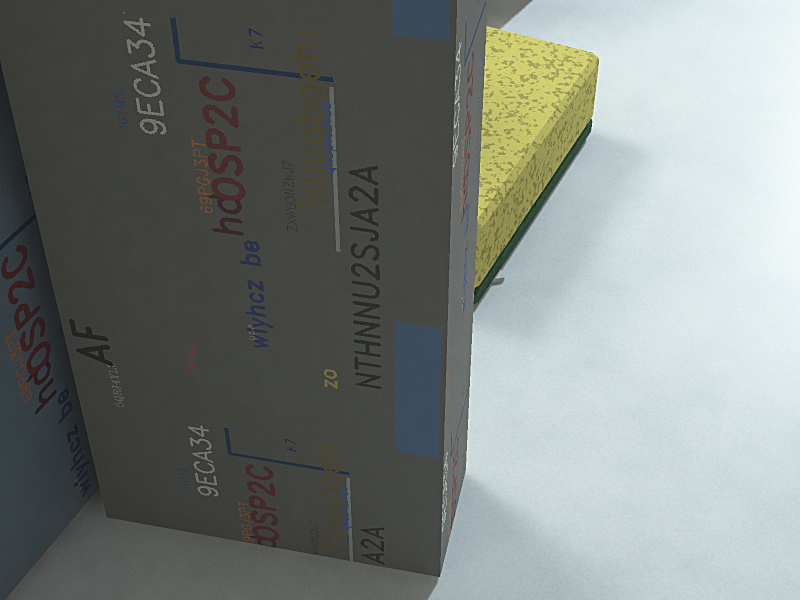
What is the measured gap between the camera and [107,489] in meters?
0.356

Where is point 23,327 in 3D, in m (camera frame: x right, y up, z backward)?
(-0.088, -0.006, -0.315)

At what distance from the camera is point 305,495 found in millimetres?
339

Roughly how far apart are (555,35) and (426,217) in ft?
0.972

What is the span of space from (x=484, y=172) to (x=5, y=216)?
0.171m

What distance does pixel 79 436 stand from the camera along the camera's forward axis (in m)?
0.353

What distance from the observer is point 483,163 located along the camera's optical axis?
1.398 feet

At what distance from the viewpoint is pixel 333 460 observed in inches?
12.91

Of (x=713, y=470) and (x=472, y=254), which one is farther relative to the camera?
(x=713, y=470)

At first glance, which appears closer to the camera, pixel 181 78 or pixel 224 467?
pixel 181 78

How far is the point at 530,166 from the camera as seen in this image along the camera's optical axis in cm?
43.4

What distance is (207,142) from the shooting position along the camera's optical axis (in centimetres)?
27.1

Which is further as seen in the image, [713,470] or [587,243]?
[587,243]

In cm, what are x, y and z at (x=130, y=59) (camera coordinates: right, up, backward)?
(-5.2, 4.6, -26.1)

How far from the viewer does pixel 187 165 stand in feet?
0.905

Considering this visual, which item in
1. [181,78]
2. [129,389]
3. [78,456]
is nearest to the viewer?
[181,78]

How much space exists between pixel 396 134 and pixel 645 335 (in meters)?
0.181

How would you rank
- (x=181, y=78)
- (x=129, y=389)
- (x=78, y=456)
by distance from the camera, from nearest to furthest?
(x=181, y=78), (x=129, y=389), (x=78, y=456)

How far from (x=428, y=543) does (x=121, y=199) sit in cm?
11.9

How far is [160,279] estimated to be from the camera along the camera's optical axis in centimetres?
30.0

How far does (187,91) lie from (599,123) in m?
0.266

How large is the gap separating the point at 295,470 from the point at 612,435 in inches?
4.00

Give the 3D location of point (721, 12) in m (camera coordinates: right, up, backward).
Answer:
(0.133, 0.119, -0.561)
